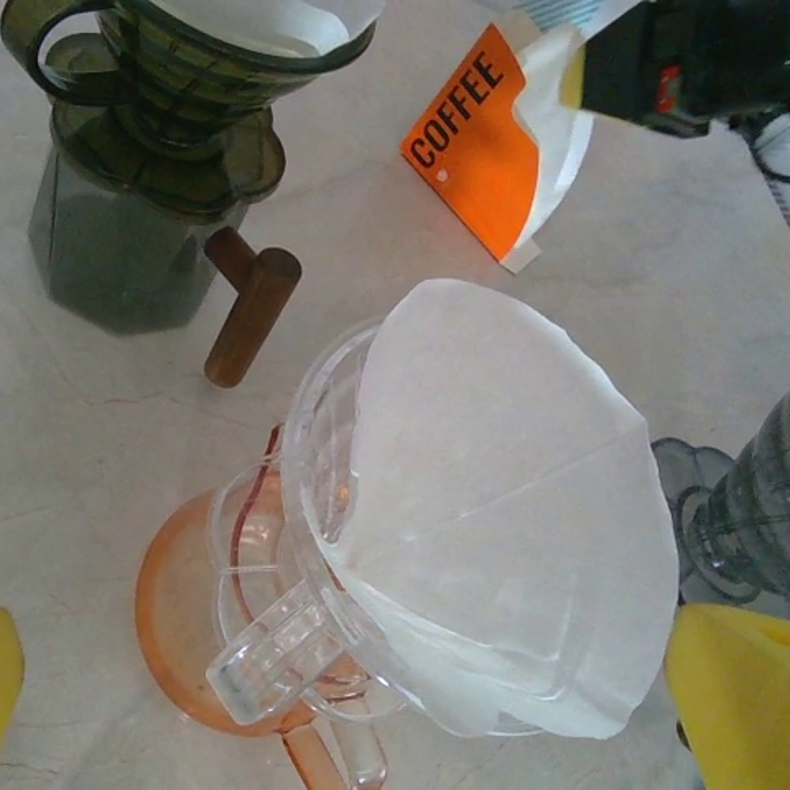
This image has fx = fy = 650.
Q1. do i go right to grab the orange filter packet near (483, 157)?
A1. yes

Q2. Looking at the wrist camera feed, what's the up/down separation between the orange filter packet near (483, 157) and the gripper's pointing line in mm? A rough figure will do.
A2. 27 millimeters up

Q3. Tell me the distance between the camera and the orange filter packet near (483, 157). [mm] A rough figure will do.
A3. 436 millimeters

